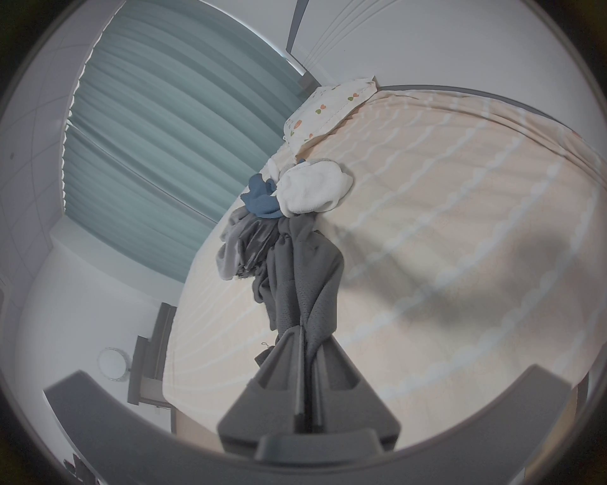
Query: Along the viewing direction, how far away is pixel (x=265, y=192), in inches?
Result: 15.6
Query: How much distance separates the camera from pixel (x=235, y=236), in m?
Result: 0.399
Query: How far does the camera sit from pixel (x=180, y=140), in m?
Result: 1.114
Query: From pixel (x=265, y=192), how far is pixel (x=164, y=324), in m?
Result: 2.840
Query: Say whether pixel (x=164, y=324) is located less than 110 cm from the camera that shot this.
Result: nope
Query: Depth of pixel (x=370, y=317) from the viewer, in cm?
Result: 17.9
